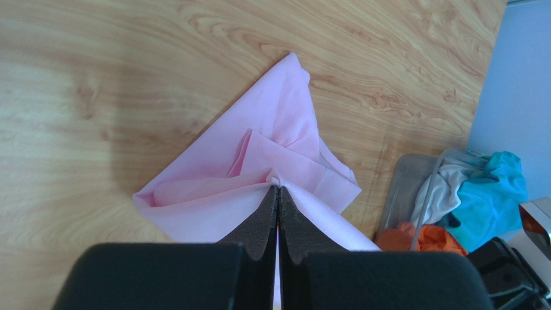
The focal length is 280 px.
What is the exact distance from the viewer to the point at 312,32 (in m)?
0.337

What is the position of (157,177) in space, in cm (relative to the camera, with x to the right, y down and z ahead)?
(-11.5, 1.8, 26.4)

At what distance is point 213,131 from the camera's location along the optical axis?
288mm

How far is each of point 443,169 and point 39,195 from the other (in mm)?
646

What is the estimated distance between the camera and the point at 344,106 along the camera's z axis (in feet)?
1.303

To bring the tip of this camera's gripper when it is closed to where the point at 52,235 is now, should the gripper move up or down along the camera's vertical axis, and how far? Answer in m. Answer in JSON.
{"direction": "down", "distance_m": 0.044}

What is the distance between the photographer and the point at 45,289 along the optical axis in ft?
0.756

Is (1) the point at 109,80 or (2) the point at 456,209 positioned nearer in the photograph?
(1) the point at 109,80

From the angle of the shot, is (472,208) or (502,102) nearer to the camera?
(472,208)

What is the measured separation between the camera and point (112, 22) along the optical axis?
219mm

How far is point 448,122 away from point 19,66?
0.686 meters

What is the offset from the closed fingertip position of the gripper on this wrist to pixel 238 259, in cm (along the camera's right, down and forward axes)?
(-0.4, -0.7, -11.6)

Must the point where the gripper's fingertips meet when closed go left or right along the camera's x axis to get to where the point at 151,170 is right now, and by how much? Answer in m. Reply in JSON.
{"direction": "left", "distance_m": 0.119}

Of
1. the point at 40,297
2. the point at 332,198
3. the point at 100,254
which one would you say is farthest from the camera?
the point at 332,198

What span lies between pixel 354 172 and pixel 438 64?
284 millimetres

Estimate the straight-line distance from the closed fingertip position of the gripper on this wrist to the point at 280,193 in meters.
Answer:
0.016

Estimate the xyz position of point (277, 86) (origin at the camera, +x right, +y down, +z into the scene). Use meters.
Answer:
(-0.003, -0.081, 0.317)

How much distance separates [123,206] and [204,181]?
0.075 meters

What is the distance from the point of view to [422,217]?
461 millimetres

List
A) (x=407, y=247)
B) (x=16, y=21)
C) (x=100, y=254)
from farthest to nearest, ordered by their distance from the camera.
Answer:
(x=407, y=247) → (x=16, y=21) → (x=100, y=254)

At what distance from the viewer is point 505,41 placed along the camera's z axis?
2.159 ft

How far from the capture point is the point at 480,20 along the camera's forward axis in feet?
1.938

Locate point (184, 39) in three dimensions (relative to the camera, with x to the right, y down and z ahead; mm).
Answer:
(-86, -108, 253)

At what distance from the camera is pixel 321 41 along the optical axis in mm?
347

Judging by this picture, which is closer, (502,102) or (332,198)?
(332,198)

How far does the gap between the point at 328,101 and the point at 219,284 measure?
0.365 m

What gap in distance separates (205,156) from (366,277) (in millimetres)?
272
